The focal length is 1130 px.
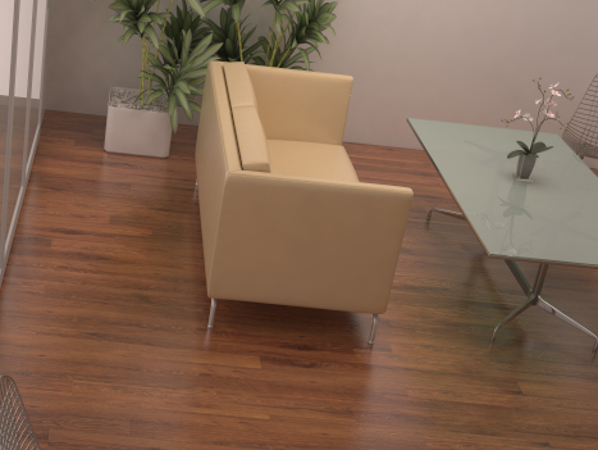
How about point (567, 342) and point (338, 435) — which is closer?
point (338, 435)

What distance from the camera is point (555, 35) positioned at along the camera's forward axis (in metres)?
8.01

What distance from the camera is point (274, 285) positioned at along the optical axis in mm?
5327

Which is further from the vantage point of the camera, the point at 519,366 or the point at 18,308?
the point at 519,366

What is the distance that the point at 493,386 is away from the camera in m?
5.36

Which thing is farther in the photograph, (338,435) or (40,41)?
(40,41)

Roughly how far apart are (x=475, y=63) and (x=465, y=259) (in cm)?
193

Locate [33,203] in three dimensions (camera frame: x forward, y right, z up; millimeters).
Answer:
(6337, -1511, 125)

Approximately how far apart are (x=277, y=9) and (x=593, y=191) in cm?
215

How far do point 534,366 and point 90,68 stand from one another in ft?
12.2

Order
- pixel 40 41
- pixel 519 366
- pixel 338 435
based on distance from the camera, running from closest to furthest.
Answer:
pixel 338 435, pixel 519 366, pixel 40 41

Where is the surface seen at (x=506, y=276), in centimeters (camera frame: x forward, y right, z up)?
(651, 114, -29)

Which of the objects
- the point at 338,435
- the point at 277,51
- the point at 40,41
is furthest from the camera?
the point at 277,51

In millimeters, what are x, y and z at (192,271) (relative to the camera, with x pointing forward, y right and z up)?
(5903, -557, -242)

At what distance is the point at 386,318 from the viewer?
19.0 ft

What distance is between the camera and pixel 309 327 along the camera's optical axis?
18.3 feet

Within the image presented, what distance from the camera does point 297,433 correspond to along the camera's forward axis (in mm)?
4718

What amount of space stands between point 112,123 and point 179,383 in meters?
2.70

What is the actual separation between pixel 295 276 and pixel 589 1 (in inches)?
146

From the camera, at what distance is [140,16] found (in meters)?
6.86

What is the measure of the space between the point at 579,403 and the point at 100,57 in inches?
158

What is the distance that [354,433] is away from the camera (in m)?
4.79

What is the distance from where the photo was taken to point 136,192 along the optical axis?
22.0 ft
